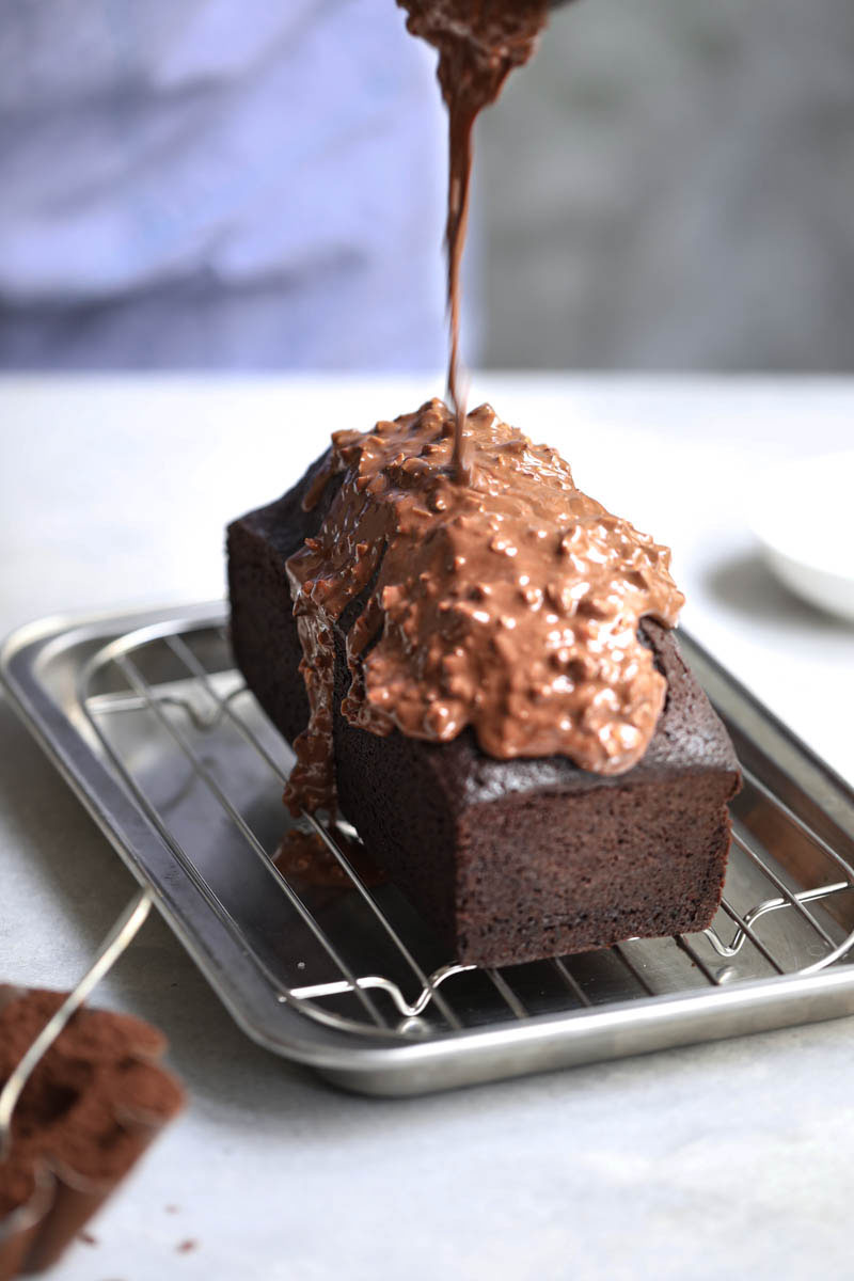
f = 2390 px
> Where along the depth axis is the surface at (432,840), counting from the camera?
1: 288.8 cm
2: 141.1 cm
3: 68.9 cm
3
> What depth does the camera see the chocolate loaf cake at?
1: 66.6 cm
2: 28.3 cm
3: 43.4 cm
1
> what is distance of the surface at (66,1042) to the camera
1: 62.6 cm
2: 91.3 cm
3: 29.4 cm
4: 42.9 cm
1
